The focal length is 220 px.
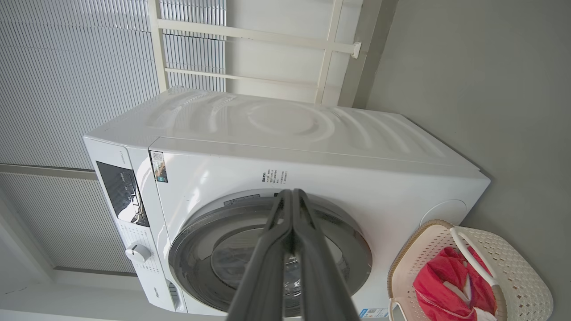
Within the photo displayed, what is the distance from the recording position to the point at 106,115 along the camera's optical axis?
1300 millimetres

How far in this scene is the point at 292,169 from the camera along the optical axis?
41.8cm

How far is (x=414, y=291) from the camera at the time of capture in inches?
21.66

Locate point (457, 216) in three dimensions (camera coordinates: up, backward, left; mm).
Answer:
(-128, -483, -394)

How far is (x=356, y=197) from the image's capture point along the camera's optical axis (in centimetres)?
45.4

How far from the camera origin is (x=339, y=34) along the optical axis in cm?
114.2

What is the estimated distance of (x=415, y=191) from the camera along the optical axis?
0.448 m

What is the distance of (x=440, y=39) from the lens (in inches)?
25.16

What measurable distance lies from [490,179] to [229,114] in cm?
61.8

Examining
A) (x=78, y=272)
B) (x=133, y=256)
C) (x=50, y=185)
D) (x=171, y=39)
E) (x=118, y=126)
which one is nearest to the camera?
(x=118, y=126)

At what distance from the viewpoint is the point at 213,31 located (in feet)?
3.429

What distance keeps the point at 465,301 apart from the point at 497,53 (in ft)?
1.707

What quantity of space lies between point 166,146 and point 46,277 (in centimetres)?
261.9

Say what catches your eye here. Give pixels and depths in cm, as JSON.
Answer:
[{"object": "knob", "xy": [138, 252], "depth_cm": 53.8}, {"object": "dark control panel", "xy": [123, 191], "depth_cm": 45.7}]

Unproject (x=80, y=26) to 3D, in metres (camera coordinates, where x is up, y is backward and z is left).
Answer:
(0.699, -1.080, 1.059)

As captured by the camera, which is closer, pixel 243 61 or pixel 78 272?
pixel 243 61

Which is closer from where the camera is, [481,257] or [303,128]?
[481,257]

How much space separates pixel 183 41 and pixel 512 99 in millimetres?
1302
